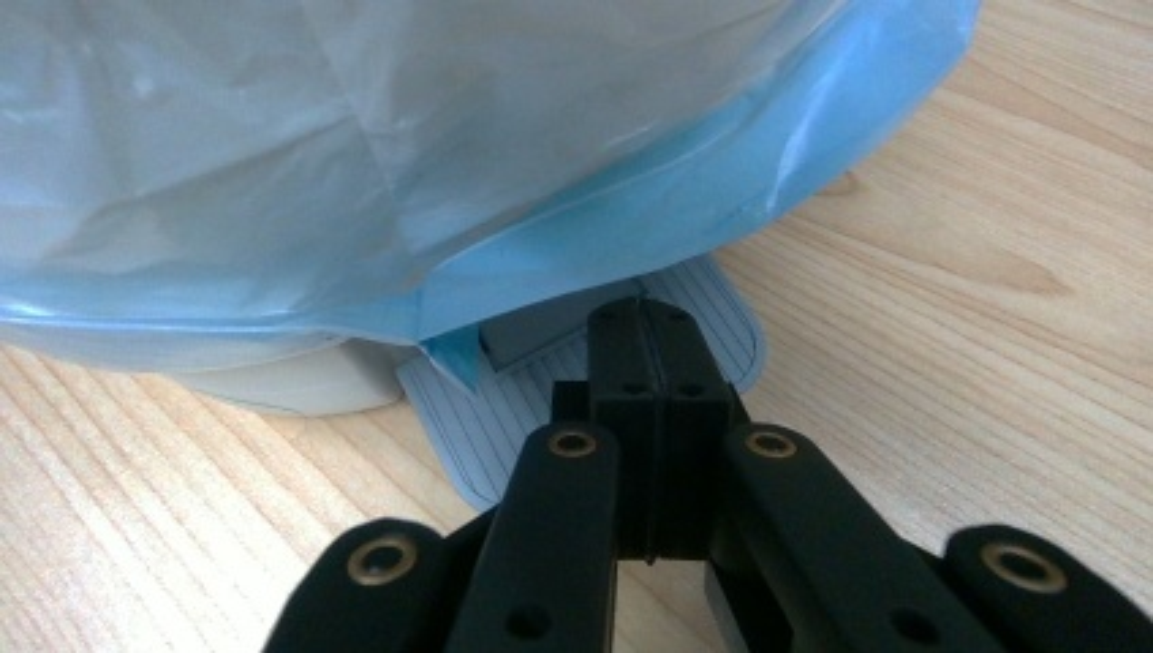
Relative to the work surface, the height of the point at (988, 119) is 0 millimeters.
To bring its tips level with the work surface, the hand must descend 17 millimeters.
